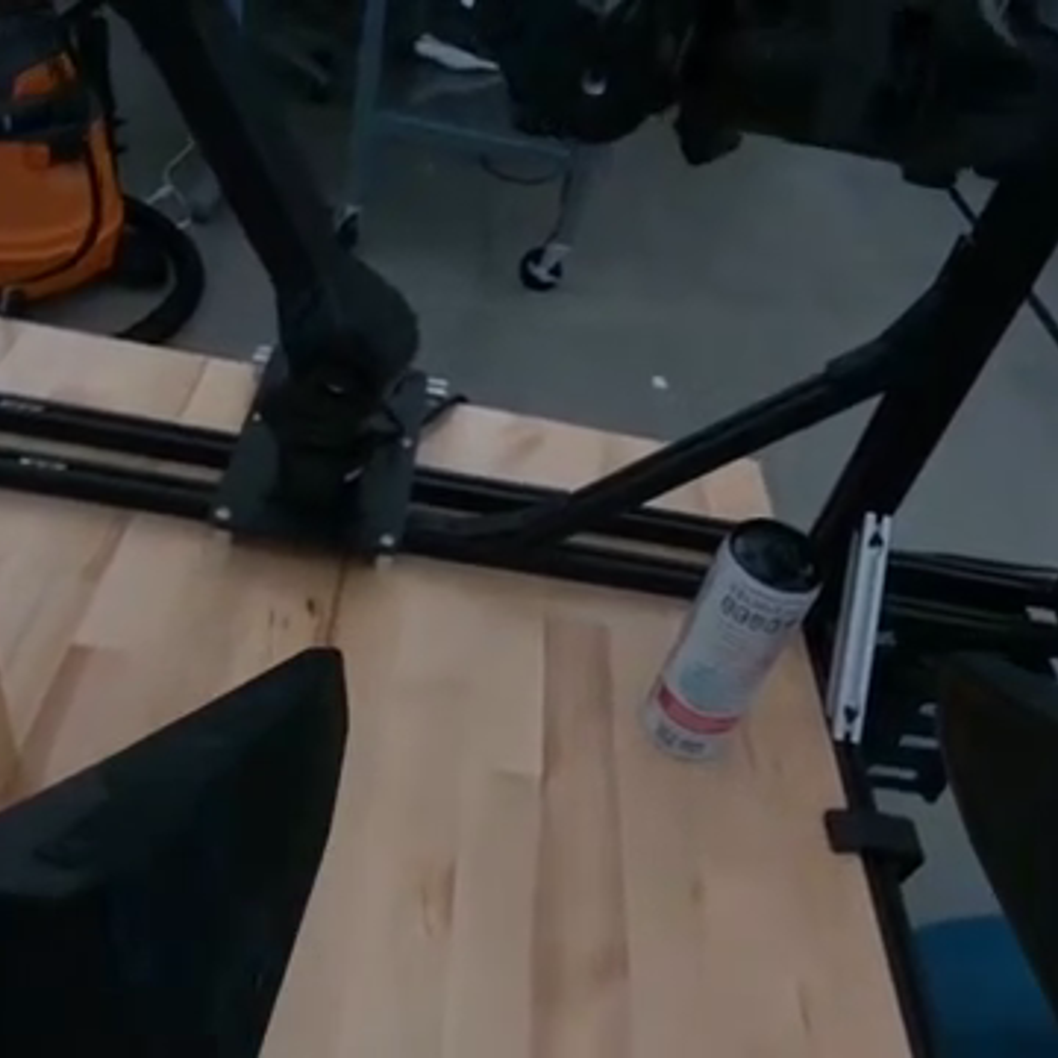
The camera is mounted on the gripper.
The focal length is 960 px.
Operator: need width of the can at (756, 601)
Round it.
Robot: 5 centimetres
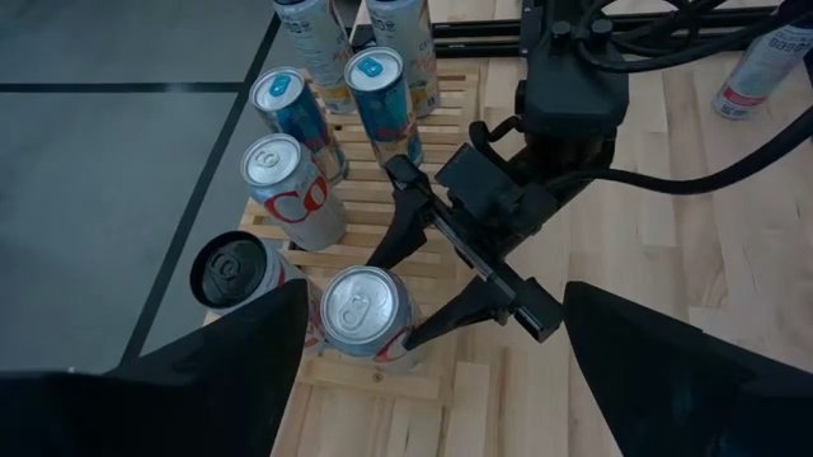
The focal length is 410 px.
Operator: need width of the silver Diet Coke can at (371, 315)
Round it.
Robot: 6 centimetres
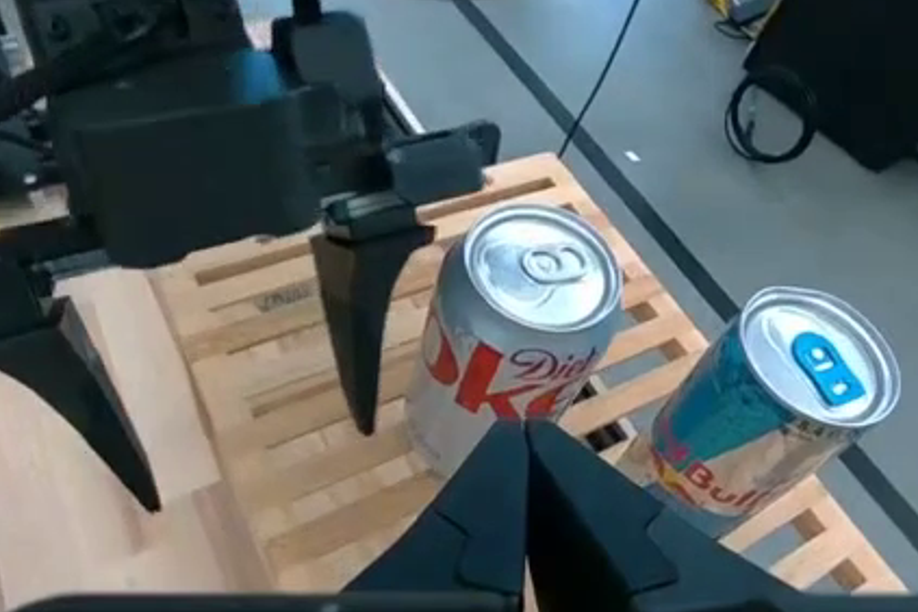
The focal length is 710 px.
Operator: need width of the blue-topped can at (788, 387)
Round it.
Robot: 5 centimetres
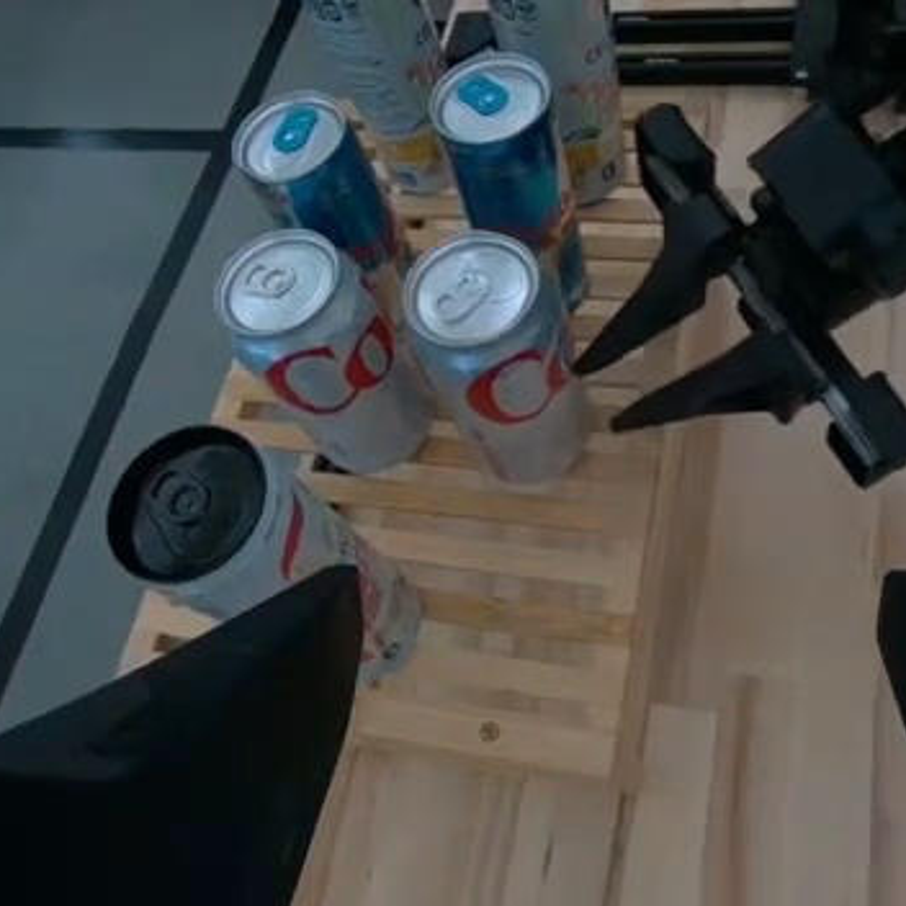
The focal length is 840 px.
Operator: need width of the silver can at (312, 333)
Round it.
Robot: 6 centimetres
